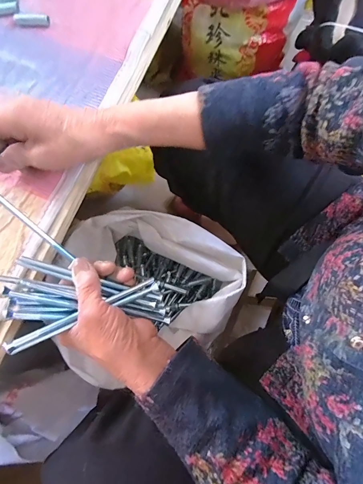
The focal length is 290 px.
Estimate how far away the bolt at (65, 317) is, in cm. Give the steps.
Endpoints: (5, 313), (163, 306)
Real size ≈ 15.3 cm
Apparent size = √((163 − 5)² + (313 − 306)²) = 158 px
Distance from the camera = focal length × real size ÷ apparent size = 290 × 15.3 ÷ 158 = 28.1 cm
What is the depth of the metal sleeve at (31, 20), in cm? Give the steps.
Endpoints: (12, 19), (50, 20)
Real size ≈ 4.7 cm
Apparent size = √((50 − 12)² + (20 − 19)²) = 38 px
Distance from the camera = focal length × real size ÷ apparent size = 290 × 4.7 ÷ 38 = 35.9 cm
